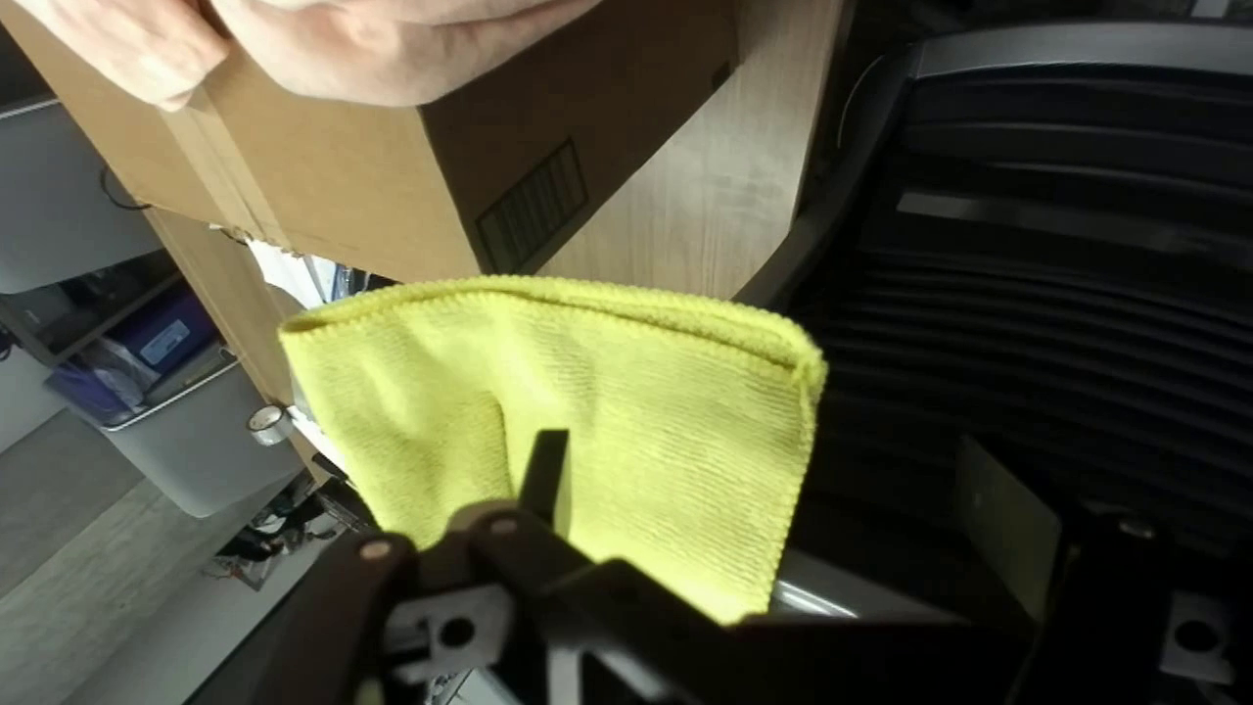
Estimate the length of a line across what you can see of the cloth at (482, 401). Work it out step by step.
Physical span ~ 14.5 cm
Opposite edges: (287, 354), (802, 480)
Apparent span = sqrt((802 - 287)**2 + (480 - 354)**2) = 530 px
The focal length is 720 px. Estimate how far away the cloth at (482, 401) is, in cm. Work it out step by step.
Distance = focal length * physical span / apparent span = 720 * 14.5 / 530 = 19.7 cm
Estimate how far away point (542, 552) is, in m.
0.11
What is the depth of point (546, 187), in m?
0.35
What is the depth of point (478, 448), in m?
0.23
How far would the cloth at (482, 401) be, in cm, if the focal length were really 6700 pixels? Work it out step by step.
Distance = focal length * physical span / apparent span = 6700 * 14.5 / 530 = 183.3 cm
